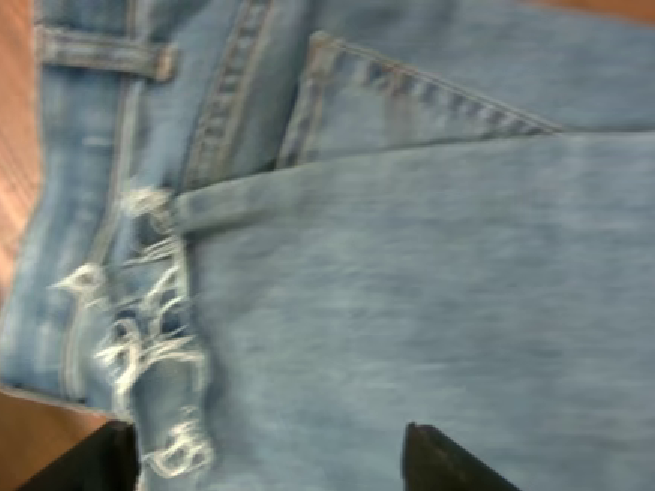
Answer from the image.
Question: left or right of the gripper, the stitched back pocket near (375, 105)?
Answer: Right.

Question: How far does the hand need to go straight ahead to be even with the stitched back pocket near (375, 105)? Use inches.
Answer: 6.5 in.

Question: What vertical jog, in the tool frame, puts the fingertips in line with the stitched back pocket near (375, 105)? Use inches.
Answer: Up 1.8 in.

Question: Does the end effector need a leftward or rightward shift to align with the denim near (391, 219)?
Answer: Right.

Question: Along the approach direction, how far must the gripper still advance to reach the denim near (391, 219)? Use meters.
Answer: 0.143 m.

